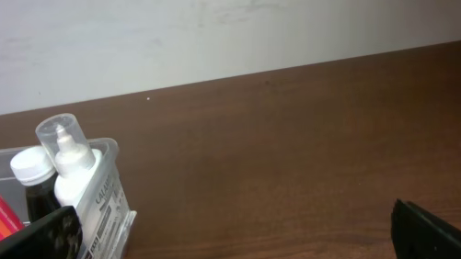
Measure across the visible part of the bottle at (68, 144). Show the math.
True span ≈ 6.8 cm
Edges: (60, 115), (83, 192)
Span in the image = √((83 - 60)² + (192 - 115)²) = 80 px
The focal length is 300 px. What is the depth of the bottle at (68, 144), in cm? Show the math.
Distance from the camera = focal length × true span / span in the image = 300 × 6.8 / 80 = 25.5 cm
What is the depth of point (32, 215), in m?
0.26
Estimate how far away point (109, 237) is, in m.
0.26
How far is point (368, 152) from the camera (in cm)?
36.8
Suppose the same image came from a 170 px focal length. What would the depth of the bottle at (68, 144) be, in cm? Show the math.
Distance from the camera = focal length × true span / span in the image = 170 × 6.8 / 80 = 14.4 cm
